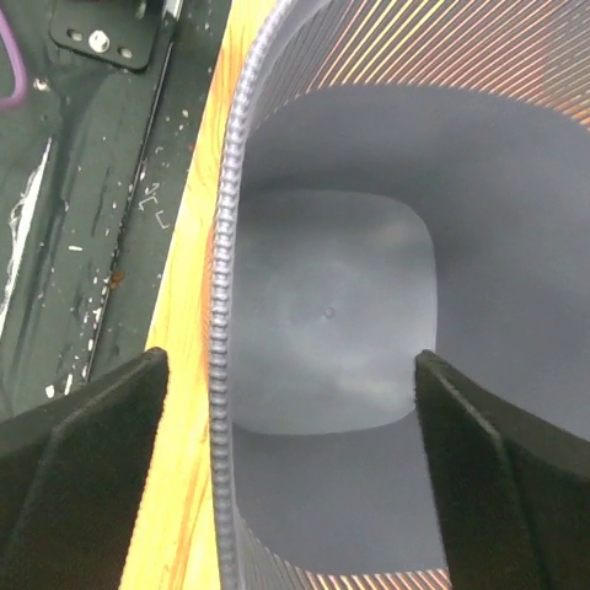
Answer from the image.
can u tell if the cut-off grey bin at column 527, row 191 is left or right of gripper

Right.

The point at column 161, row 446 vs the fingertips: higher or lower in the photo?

Lower.

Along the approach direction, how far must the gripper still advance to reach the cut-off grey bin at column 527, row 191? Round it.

17 cm.

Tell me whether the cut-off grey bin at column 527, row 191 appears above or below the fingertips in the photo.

Above.

